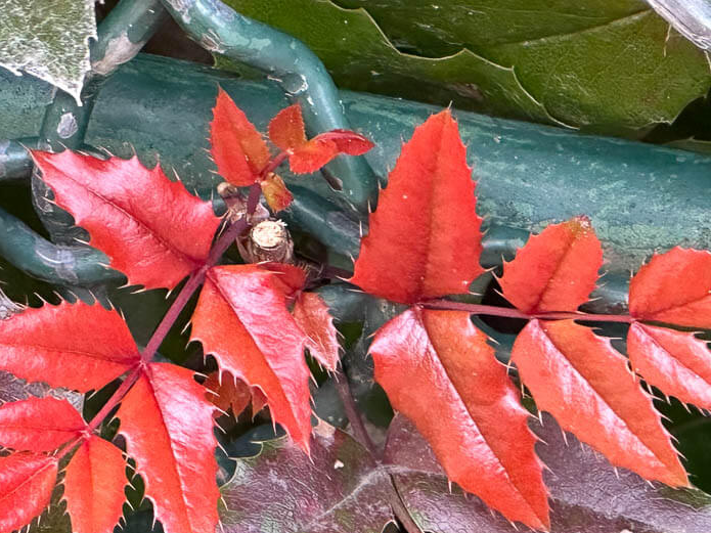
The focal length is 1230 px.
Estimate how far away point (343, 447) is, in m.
0.22
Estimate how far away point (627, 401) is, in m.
0.19
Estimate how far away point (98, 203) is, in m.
0.19
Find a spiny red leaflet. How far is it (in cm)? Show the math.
Position in the image: (462, 409)
Endpoints: (399, 315), (544, 526)
Size in the image = √((544 − 399)² + (526 − 315)²) = 256 px
True size ≈ 4.1 cm
Distance from the camera = focal length × true size / size in the image = 1230 × 4.1 / 256 = 19.7 cm
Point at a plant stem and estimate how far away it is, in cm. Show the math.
Position in the image: (526, 315)
Endpoints: (421, 303), (634, 319)
Size in the image = √((634 − 421)² + (319 − 303)²) = 214 px
True size ≈ 3.4 cm
Distance from the camera = focal length × true size / size in the image = 1230 × 3.4 / 214 = 19.5 cm
